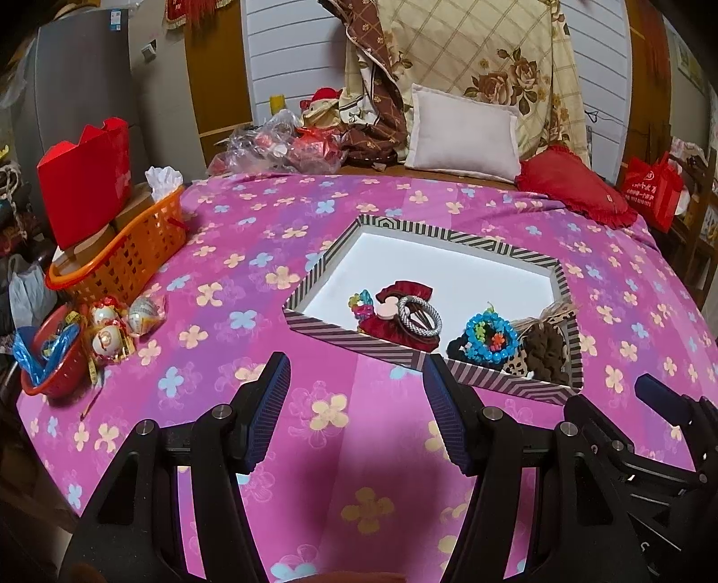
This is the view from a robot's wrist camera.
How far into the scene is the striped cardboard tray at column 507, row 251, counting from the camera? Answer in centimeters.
36.7
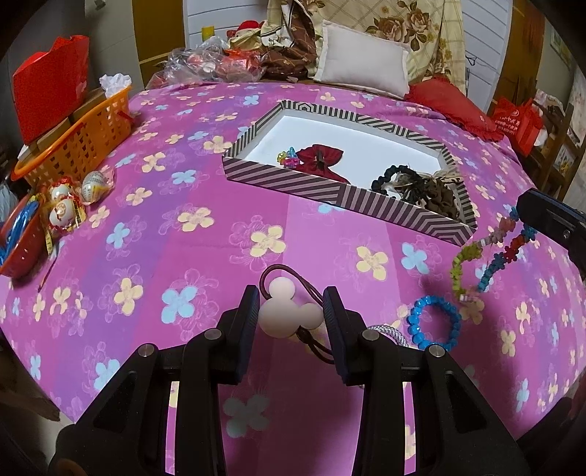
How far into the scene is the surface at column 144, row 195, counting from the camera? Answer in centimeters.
26.6
